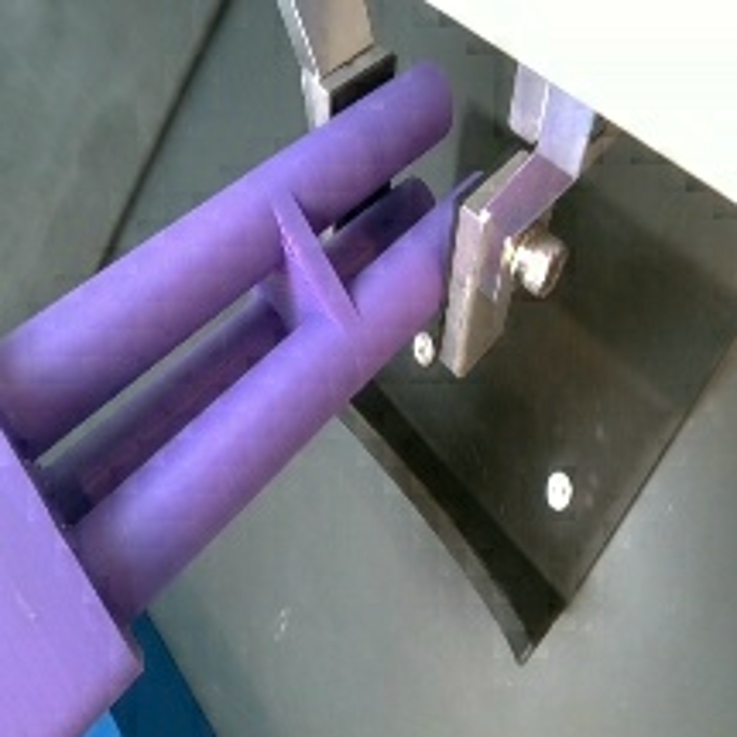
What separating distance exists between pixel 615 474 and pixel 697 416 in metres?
0.035

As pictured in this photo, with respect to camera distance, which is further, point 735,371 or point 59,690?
point 735,371

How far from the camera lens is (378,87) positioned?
0.475ft

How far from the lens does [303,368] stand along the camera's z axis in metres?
0.112

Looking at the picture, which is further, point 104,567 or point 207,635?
point 207,635

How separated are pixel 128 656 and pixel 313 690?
20.2cm

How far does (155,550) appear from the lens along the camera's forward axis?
0.312ft

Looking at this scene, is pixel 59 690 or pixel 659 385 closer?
pixel 59 690

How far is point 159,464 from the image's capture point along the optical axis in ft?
0.328

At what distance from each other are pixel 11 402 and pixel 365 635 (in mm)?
200

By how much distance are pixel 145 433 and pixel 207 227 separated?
0.116 feet

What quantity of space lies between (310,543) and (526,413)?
0.122m

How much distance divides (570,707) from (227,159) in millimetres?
292

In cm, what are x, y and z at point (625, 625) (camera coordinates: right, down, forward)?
(10.1, 7.6, 20.7)

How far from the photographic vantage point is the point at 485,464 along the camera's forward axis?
0.233 metres

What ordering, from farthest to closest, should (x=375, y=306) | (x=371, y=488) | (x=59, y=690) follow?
(x=371, y=488) → (x=375, y=306) → (x=59, y=690)

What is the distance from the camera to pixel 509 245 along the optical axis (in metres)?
0.118

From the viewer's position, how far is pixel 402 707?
245 millimetres

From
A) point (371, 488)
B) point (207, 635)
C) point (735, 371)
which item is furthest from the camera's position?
point (207, 635)

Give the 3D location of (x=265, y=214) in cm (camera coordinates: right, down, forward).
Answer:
(-2.2, -2.5, 11.5)

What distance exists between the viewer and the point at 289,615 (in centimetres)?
27.9

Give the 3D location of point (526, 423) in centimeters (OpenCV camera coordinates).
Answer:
(6.7, 1.8, 22.8)

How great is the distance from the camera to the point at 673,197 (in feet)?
0.715
